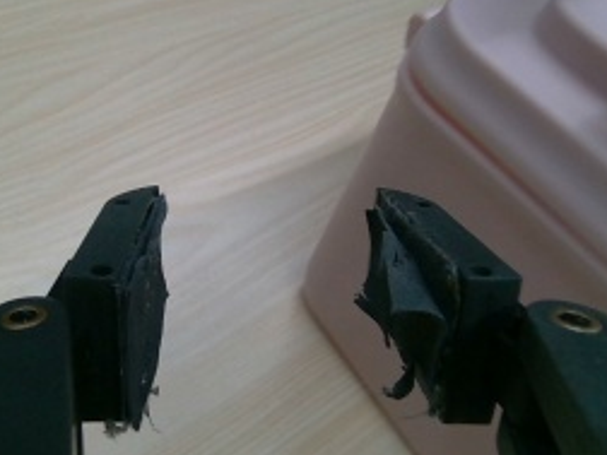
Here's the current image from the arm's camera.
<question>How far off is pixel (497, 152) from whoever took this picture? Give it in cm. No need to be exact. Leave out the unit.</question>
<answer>13</answer>
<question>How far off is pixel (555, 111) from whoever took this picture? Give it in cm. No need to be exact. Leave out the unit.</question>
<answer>13</answer>
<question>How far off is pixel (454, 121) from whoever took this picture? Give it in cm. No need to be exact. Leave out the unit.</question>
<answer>14</answer>
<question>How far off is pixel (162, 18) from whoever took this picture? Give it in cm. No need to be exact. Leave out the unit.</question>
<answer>35</answer>
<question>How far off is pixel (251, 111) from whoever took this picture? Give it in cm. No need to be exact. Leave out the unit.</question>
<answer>31</answer>
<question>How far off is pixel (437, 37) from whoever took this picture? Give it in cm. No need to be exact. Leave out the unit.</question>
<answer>14</answer>
